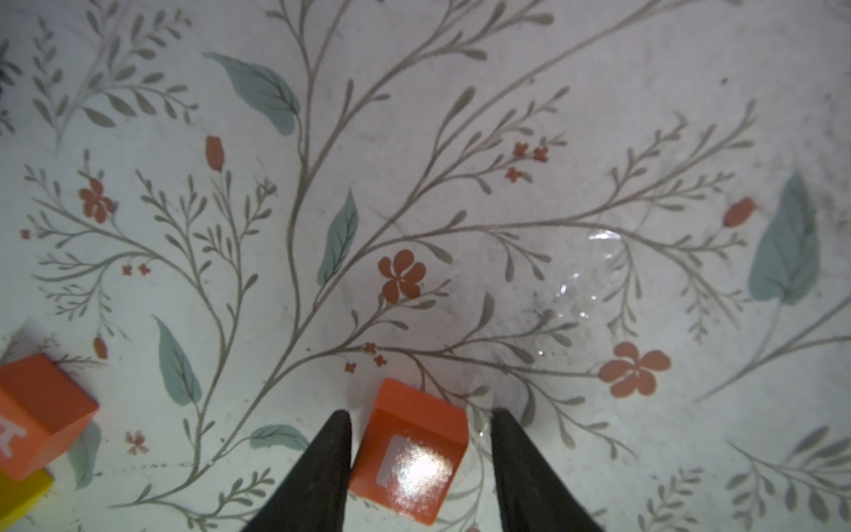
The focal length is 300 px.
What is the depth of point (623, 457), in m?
0.10
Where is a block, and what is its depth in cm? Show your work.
Location: (412, 449)
Opposite edges: (365, 433), (456, 472)
Apparent size = sqrt((456 - 365)^2 + (472 - 433)^2) = 99 px
Real size: about 2.9 cm
Distance from the camera = focal length * real size / apparent size = 300 * 2.9 / 99 = 8.8 cm
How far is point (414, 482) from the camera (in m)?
0.09
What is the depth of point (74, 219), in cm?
10.4
